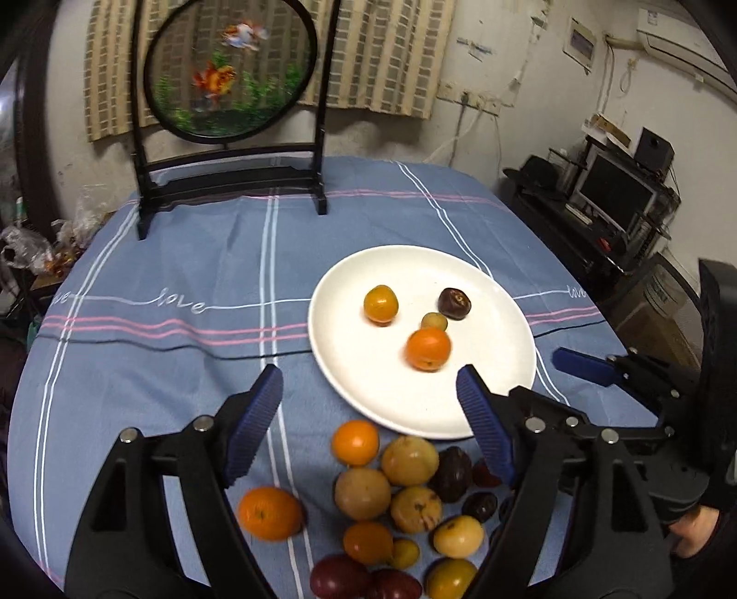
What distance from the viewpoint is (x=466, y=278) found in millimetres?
369

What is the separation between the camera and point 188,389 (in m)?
0.215

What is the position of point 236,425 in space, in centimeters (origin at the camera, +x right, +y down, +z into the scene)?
(-4.1, 4.1, 7.4)

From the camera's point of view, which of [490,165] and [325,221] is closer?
[325,221]

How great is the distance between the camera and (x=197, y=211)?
16.89 inches

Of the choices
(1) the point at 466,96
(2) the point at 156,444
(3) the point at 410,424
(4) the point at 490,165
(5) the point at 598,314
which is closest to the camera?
(2) the point at 156,444

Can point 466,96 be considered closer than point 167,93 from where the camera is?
No

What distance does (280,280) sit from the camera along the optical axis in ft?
1.128

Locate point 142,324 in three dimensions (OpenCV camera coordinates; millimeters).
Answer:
(-264, 37, 252)

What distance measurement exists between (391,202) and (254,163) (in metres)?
0.352

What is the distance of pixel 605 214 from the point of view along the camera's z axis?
1.030 m

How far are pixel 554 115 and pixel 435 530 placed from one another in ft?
5.578

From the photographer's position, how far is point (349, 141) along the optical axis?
105.2cm

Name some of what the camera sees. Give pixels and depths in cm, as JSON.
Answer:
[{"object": "blue-clothed tabletop", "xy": [184, 258], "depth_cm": 34.4}, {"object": "white plate", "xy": [369, 392], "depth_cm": 24.8}, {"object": "dark plum", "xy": [455, 303], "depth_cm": 32.3}]

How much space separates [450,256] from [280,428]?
0.984ft

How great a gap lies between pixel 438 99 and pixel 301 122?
58.2 centimetres

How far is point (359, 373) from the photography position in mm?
264

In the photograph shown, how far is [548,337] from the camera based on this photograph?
12.92 inches
